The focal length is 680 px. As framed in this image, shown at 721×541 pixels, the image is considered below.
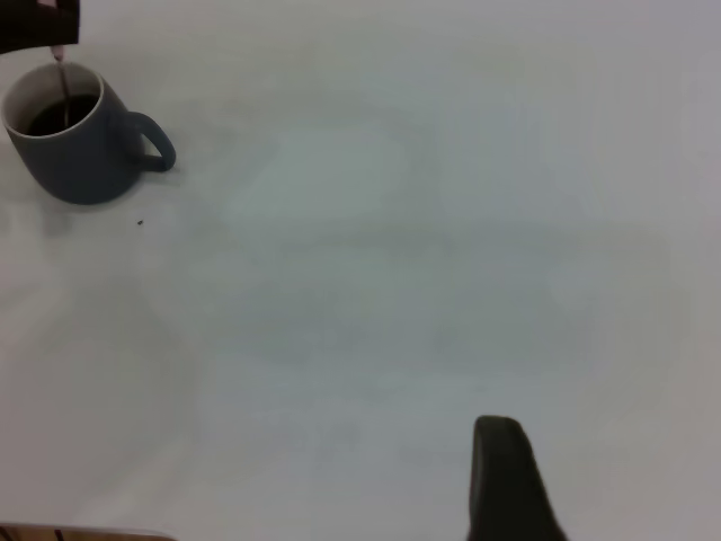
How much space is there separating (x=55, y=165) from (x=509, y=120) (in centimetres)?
38.7

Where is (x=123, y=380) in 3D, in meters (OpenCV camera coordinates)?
(-0.172, 0.077, 0.513)

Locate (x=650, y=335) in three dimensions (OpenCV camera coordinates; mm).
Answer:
(220, 44, 514)

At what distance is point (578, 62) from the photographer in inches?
25.84

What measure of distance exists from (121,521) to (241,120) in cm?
35.8

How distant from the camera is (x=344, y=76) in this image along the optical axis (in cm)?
66.0

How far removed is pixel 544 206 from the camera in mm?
575

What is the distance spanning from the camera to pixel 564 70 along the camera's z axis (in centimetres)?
65.2

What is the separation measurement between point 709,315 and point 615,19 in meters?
0.327

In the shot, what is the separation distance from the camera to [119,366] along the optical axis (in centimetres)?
51.8

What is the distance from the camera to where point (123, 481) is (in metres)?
0.475

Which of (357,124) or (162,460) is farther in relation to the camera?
(357,124)

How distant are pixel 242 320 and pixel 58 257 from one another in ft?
0.553

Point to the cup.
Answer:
(79,158)

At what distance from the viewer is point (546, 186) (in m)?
0.586

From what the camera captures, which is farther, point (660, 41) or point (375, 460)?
point (660, 41)

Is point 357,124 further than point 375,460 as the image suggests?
Yes

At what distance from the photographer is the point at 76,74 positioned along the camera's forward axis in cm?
54.6
